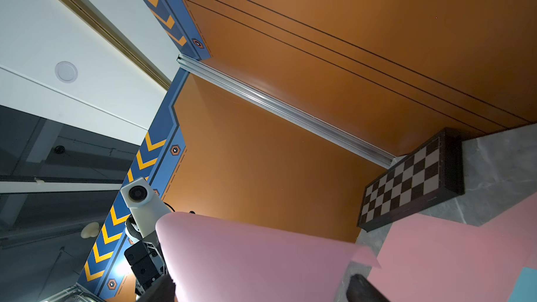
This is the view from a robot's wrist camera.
From the fingertips, the distance to the pink paper near (447, 276) comes to 426 mm.
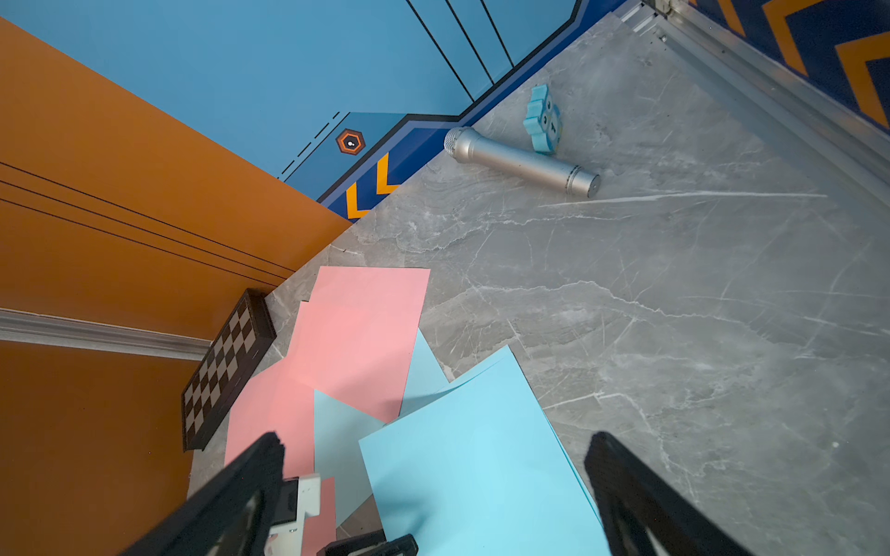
From the fingertips, the distance to the small blue block near (542, 122) comes to 362 mm.
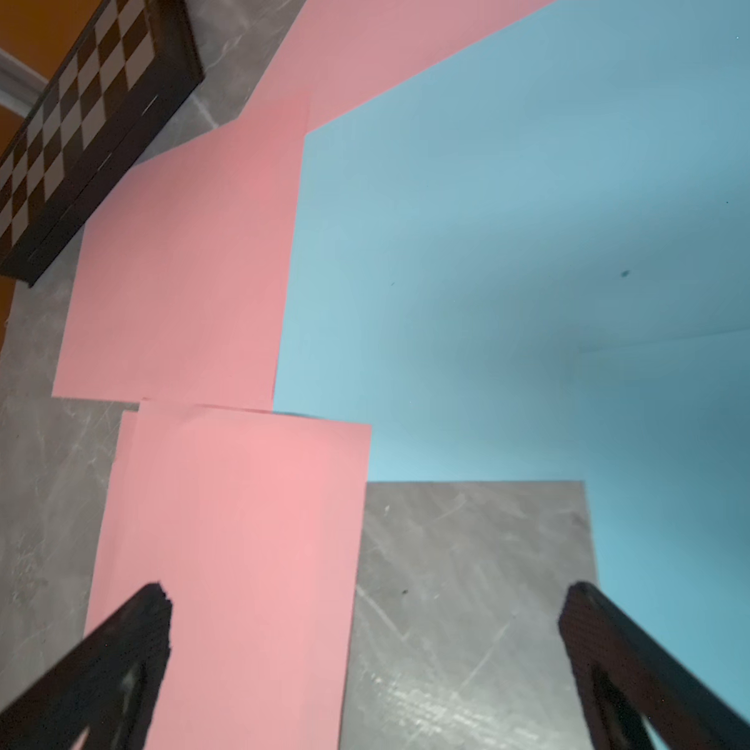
From the fingertips, the distance to the pink sheet near (356, 48) comes to 303 mm.
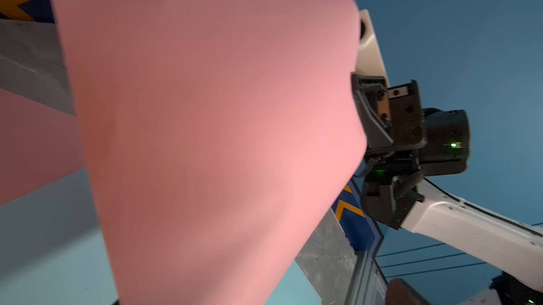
From the fingertips, the distance to the pink paper near (0, 144) comes to 344 mm.
